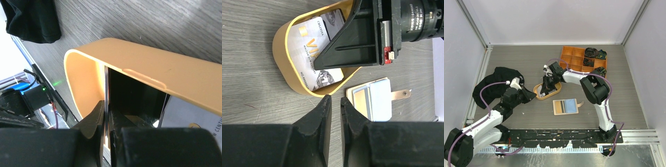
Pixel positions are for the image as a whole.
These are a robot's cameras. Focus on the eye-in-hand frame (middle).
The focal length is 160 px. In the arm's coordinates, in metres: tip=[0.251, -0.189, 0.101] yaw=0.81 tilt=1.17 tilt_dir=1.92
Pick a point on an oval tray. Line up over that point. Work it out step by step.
Oval tray: pixel (279, 44)
Going straight down, the gripper lands at: (288, 97)
Gap right in the image ≈ -0.029 m
Gap up in the image ≈ 0.057 m
Image right, in the arm's axes = (cos(yaw), sin(yaw)) = (cos(0.81), sin(0.81)) = (0.689, 0.724)
Image up, in the arm's axes = (-sin(yaw), cos(yaw)) = (-0.724, 0.689)
Move = gap right · image right + gap up · image up = -0.029 · (0.689, 0.724) + 0.057 · (-0.724, 0.689) = (-0.061, 0.018) m
New position = tip + move = (0.251, -0.189) + (-0.061, 0.018) = (0.190, -0.171) m
Distance to move = √((-0.061)² + 0.018²) = 0.064 m
Lined up to begin with (within 0.02 m)? 0.064 ≥ 0.02, so no
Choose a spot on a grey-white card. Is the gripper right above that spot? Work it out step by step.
Grey-white card: pixel (305, 44)
Going straight down, the gripper lands at: (288, 97)
Gap right in the image ≈ 0.010 m
Gap up in the image ≈ 0.066 m
Image right, in the arm's axes = (cos(yaw), sin(yaw)) = (cos(0.81), sin(0.81)) = (0.689, 0.724)
Image up, in the arm's axes = (-sin(yaw), cos(yaw)) = (-0.724, 0.689)
Move = gap right · image right + gap up · image up = 0.010 · (0.689, 0.724) + 0.066 · (-0.724, 0.689) = (-0.041, 0.053) m
New position = tip + move = (0.251, -0.189) + (-0.041, 0.053) = (0.210, -0.136) m
Distance to move = √((-0.041)² + 0.053²) = 0.067 m
Lined up (within 0.02 m)? 0.067 ≥ 0.02, so no
